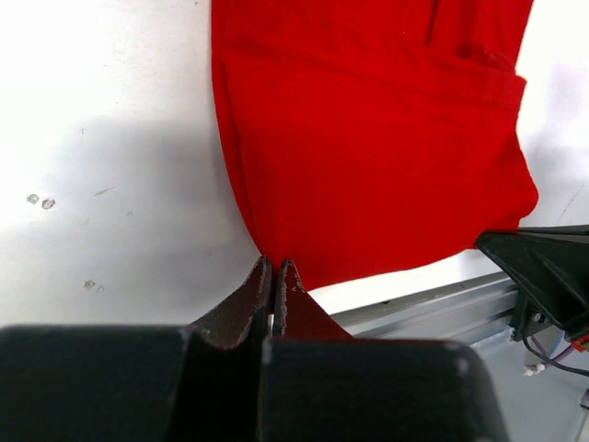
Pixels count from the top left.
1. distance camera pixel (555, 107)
320 millimeters
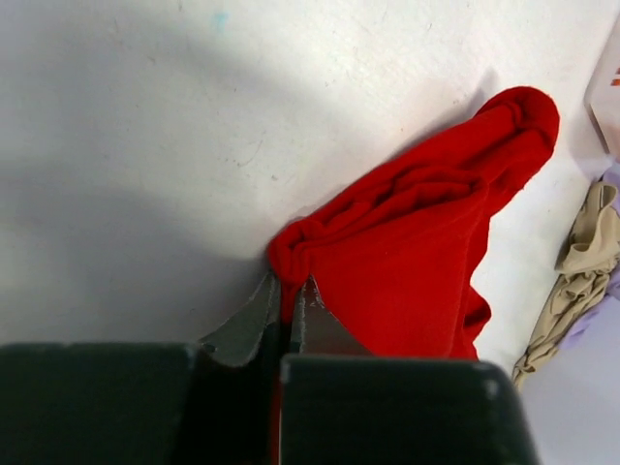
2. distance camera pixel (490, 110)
192 millimeters
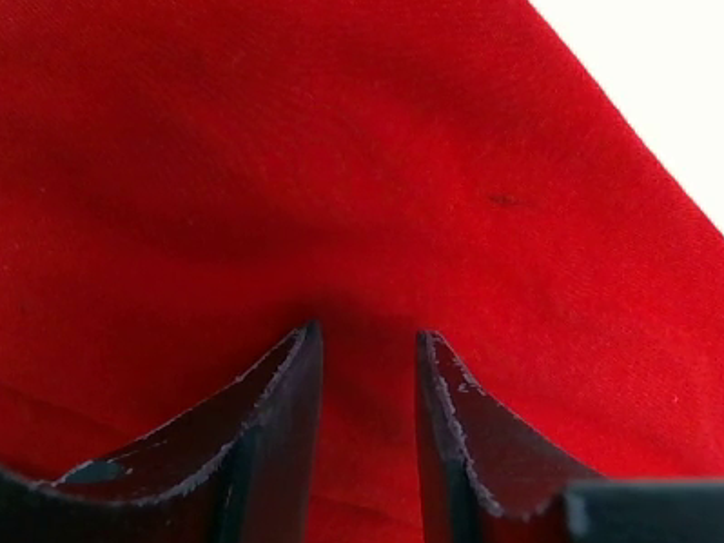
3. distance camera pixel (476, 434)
94 millimeters
